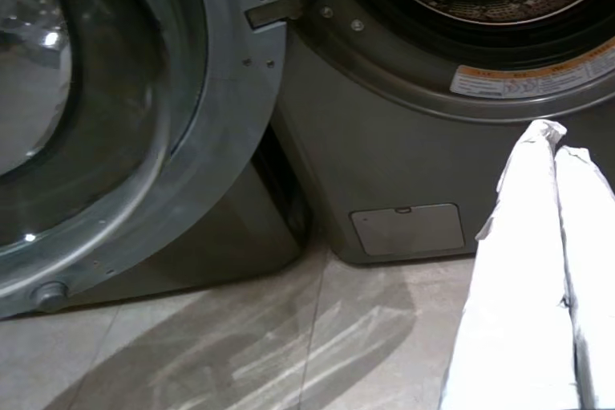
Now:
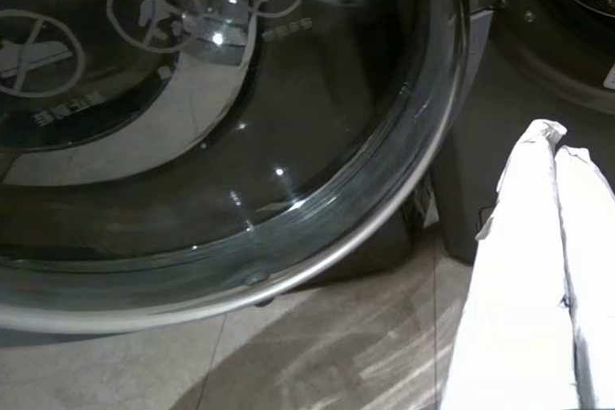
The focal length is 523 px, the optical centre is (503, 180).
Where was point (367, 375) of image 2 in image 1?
[239, 376]
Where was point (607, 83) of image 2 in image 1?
[454, 89]
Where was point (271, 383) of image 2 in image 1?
[145, 383]
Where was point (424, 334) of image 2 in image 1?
[301, 336]
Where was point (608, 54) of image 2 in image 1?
[449, 60]
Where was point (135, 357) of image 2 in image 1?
[18, 359]
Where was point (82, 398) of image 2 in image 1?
out of view
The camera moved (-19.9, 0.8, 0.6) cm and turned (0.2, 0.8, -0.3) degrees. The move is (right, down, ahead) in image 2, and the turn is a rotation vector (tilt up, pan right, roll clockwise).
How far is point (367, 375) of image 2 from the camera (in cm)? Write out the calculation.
Match in image 1: (239, 376)
Lens distortion: small
Without the rotation = (239, 376) rotated by (-0.2, -0.8, 0.3) degrees = (228, 378)
Shift in x = 228 - 367 = -139 px
Pixels from centre = 228 - 503 = -275 px
Depth = (focal length × move right - pixels from centre × move ahead) / shift = (523 × (-19.9) - (-275) × 0.6) / (-139) = (-10407.7 - (-165)) / (-139) = -10242.7 / (-139) = 73.7 cm
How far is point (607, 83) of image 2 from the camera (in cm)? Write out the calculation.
Match in image 1: (454, 89)
Lens distortion: small
Without the rotation = (454, 89) rotated by (-0.2, -0.8, 0.3) degrees = (447, 90)
Shift in x = 447 - 607 = -160 px
Pixels from centre = 447 - 503 = -56 px
Depth = (focal length × move right - pixels from centre × move ahead) / shift = (523 × (-19.9) - (-56) × 0.6) / (-160) = (-10407.7 - (-33.6)) / (-160) = -10374.1 / (-160) = 64.8 cm
